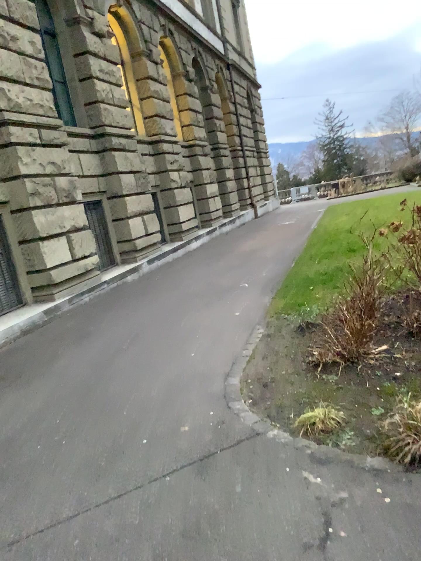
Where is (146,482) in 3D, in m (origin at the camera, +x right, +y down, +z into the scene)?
(-0.35, 1.17, 2.63)

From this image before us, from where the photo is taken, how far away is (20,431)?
3559mm

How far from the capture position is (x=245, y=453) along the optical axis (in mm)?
2738

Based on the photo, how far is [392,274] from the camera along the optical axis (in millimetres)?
4254

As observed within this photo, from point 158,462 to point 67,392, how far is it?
1.69m

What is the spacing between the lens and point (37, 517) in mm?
2479

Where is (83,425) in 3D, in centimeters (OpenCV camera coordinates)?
(-95, 113, 351)

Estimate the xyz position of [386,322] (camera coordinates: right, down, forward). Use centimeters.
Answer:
(147, 40, 388)

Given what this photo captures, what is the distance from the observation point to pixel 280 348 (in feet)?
14.5

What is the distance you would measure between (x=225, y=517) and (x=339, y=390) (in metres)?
1.41

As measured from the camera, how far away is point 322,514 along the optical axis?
2137 mm

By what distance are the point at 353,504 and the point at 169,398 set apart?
1838 millimetres

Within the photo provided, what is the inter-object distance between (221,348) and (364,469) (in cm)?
245

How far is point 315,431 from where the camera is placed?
9.33ft

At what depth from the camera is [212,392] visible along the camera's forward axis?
12.2 ft

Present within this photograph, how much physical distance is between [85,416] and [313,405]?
1759 millimetres

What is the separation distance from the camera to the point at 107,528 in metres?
2.31
